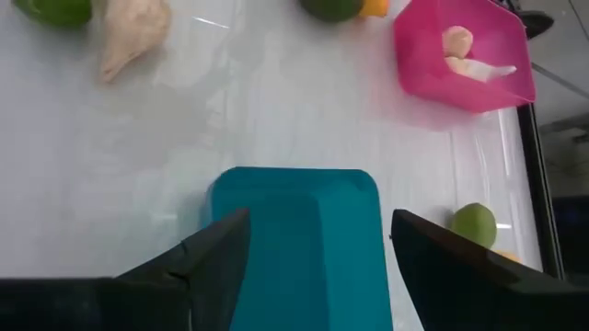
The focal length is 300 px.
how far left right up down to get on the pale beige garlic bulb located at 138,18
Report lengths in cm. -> left 11.3 and up 7.9
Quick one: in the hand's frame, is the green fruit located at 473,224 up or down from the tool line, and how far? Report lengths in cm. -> down 12.0
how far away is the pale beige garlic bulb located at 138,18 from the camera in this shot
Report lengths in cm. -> 19.1
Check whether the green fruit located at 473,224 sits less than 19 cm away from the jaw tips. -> no
